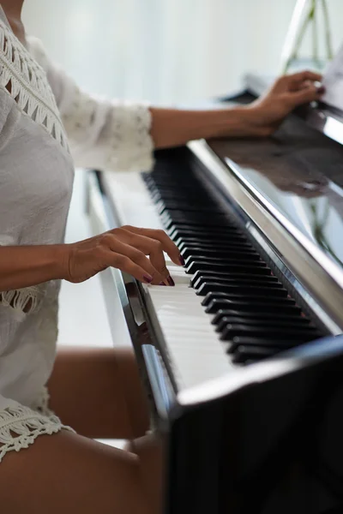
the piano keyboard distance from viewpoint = 7.9 feet
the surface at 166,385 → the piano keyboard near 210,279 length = 1.5 feet
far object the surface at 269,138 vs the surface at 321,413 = the surface at 269,138
